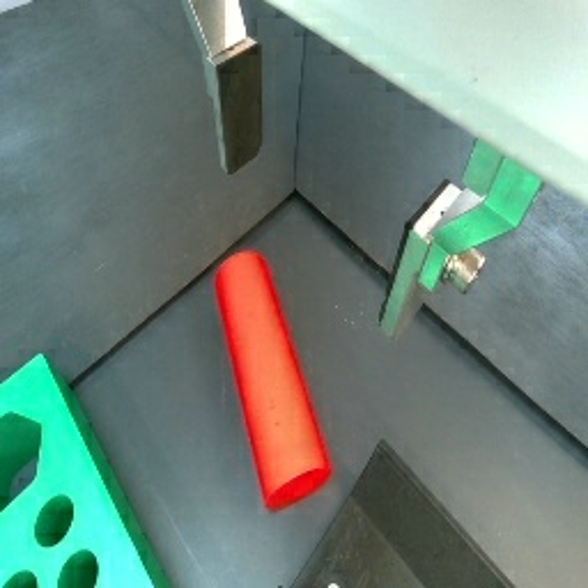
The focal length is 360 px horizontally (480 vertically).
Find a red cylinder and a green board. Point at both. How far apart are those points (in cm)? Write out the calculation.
Red cylinder: at (274, 380), depth ~ 25.9 cm
Green board: at (58, 494), depth ~ 22.0 cm
Gap in the image plane ~ 14.0 cm
Depth gap = 25.9 - 22.0 = 3.9 cm
Total distance = sqrt(gap in the image plane**2 + depth gap**2) = sqrt(14.0**2 + 3.9**2) = 14.5 cm
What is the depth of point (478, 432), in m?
0.289
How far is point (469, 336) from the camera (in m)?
0.315
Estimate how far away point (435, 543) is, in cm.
23.0
